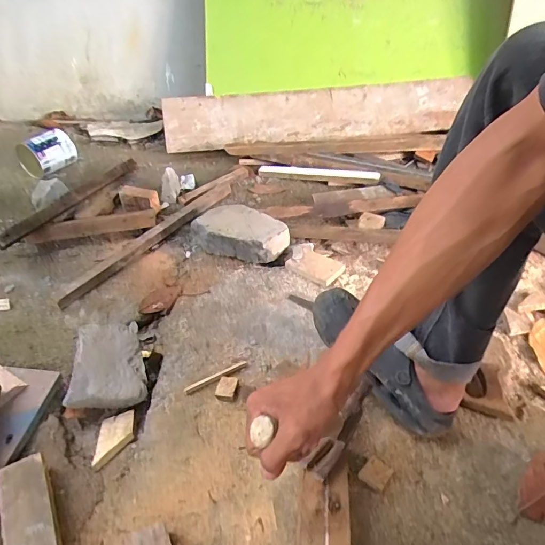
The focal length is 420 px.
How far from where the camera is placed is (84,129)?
1469 mm

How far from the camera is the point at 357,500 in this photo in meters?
0.566

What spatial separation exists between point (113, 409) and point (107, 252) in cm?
41.3

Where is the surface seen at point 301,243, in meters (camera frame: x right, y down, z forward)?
(0.068, -0.068, 0.994)

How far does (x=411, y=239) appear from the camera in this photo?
360mm

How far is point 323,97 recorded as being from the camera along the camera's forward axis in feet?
4.598

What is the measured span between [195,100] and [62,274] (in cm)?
68.3

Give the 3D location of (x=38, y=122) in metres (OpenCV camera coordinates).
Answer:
(-0.813, -0.521, 1.457)

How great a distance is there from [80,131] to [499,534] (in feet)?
5.137

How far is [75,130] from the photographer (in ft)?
4.767

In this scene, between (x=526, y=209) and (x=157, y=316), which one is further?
(x=157, y=316)

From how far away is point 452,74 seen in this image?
1.422 meters

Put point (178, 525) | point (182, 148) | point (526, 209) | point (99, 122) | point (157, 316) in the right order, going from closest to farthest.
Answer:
point (526, 209) < point (178, 525) < point (157, 316) < point (182, 148) < point (99, 122)

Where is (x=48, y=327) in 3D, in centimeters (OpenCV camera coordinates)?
(-44.0, 10.9, 82.2)

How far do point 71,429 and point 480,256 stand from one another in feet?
2.174

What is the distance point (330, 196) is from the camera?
1.126 meters

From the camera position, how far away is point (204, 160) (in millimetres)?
1339

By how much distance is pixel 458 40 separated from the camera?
141.9 cm

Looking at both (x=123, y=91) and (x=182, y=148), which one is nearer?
(x=182, y=148)

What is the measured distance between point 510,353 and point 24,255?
107.3 cm

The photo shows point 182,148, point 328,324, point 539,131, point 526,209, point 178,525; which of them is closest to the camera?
point 539,131

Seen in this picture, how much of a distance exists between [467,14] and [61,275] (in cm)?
152.0

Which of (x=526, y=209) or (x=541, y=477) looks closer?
(x=526, y=209)
